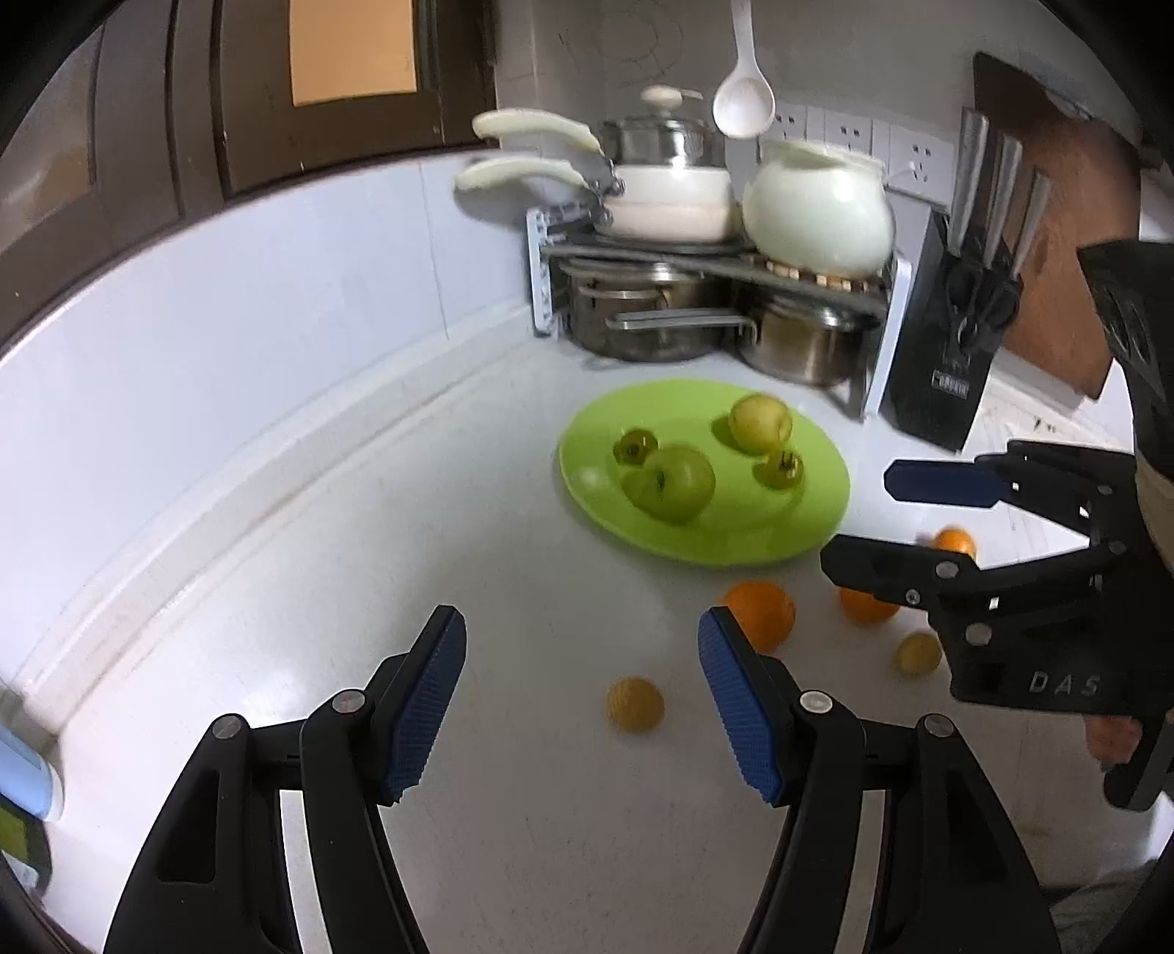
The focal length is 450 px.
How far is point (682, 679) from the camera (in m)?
0.215
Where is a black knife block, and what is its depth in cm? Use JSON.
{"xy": [947, 346], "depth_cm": 30.2}
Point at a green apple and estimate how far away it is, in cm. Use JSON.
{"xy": [672, 481], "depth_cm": 26.6}
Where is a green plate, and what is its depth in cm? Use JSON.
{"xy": [800, 536], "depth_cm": 26.0}
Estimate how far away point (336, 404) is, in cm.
35.4
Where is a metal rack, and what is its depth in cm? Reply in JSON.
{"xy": [705, 265], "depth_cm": 37.4}
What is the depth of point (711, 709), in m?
0.201
